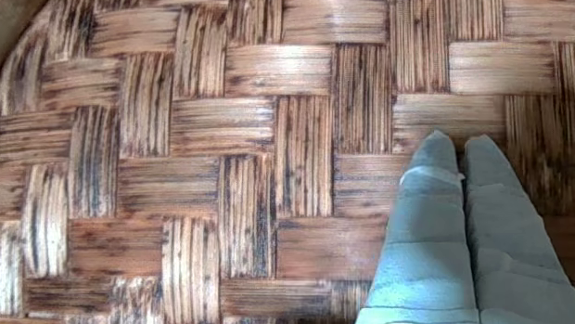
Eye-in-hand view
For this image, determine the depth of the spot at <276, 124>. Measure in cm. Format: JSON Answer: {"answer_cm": 14.0}
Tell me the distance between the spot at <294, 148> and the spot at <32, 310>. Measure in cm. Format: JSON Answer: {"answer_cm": 7.2}
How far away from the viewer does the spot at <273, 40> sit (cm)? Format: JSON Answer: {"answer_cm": 14.5}
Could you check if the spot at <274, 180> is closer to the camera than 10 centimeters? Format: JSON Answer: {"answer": false}
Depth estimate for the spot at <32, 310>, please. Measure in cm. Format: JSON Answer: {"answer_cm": 15.3}
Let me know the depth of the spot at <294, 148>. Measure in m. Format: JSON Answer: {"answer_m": 0.138}
